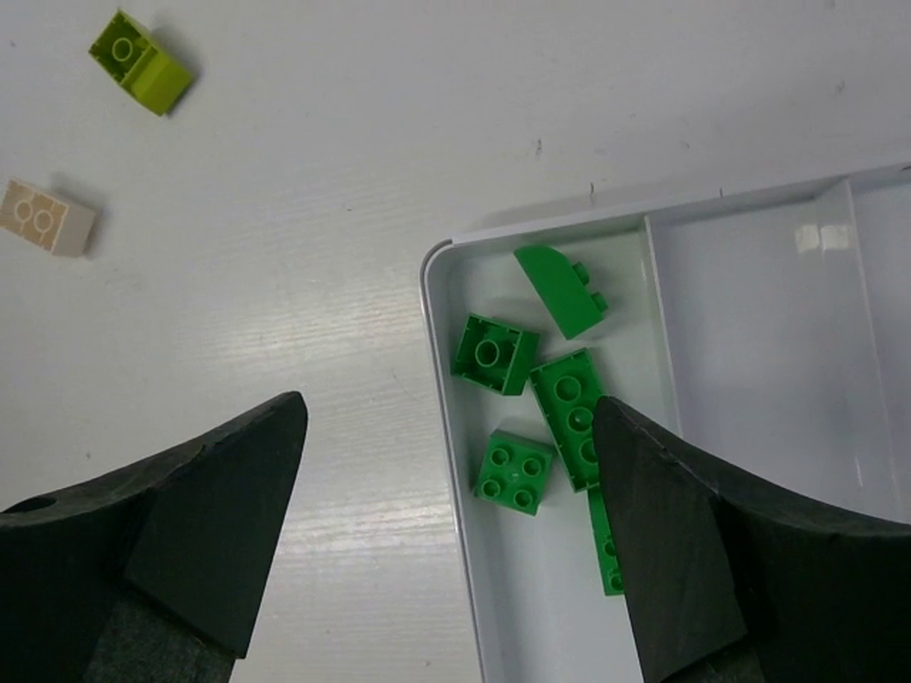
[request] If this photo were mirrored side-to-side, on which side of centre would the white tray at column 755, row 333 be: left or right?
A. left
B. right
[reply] A.
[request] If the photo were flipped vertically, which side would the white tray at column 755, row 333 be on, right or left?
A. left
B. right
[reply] B.
